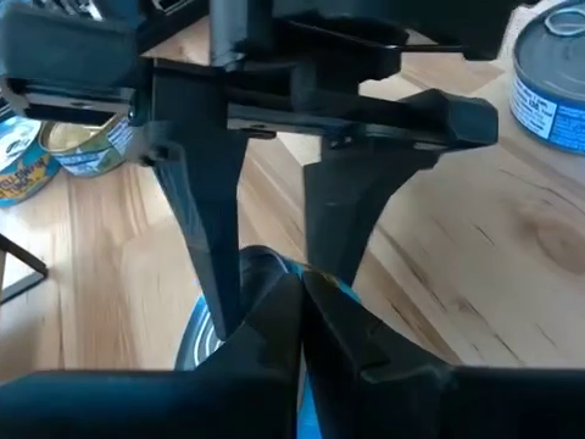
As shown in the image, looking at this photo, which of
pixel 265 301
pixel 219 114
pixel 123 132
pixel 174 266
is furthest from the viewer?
pixel 123 132

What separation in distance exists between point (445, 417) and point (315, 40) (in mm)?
118

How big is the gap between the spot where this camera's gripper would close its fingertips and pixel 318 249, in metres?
0.06

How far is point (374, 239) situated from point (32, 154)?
0.29 meters

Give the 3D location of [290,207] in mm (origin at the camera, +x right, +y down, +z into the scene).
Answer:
(-2, -7, 232)

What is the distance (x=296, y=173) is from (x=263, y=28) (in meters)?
0.13

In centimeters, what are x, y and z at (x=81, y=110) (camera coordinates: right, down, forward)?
(-7.5, -3.9, 13.5)

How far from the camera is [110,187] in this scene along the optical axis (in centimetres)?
29.9

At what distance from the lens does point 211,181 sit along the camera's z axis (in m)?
0.12

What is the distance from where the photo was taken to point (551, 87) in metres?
0.19

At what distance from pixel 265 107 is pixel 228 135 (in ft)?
0.07

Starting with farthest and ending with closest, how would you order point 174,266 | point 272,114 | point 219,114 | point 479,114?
point 174,266 → point 479,114 → point 272,114 → point 219,114

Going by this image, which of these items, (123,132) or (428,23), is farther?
(123,132)

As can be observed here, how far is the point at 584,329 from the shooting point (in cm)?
15.3

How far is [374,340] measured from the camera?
0.07 metres

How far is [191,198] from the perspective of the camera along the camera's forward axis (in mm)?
121

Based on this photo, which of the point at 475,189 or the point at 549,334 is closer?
the point at 549,334

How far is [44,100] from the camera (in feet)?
0.35

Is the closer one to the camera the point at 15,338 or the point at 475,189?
the point at 475,189

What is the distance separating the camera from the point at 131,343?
0.680ft

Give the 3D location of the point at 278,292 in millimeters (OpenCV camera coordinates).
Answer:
(-3, 16, 90)

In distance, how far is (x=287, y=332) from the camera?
0.07 meters

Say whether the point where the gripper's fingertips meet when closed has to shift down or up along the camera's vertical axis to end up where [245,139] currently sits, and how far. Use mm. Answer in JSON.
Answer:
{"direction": "up", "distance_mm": 45}

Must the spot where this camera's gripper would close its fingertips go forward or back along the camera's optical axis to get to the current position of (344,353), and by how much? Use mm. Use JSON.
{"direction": "back", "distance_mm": 44}

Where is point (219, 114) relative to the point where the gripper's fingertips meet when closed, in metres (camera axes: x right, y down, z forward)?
(-0.025, -0.052, 0.008)

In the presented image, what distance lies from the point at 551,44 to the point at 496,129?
0.08m

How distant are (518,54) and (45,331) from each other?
0.31 m
